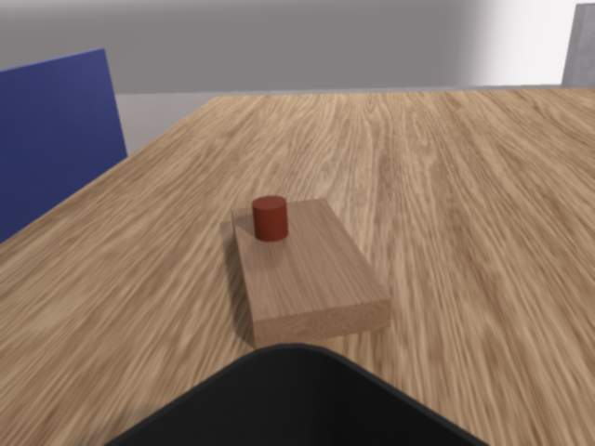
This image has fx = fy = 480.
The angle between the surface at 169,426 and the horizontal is 90 deg.
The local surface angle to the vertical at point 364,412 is 0 deg.
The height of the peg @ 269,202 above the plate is 2.7 cm.
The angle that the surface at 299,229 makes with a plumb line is 90 deg.
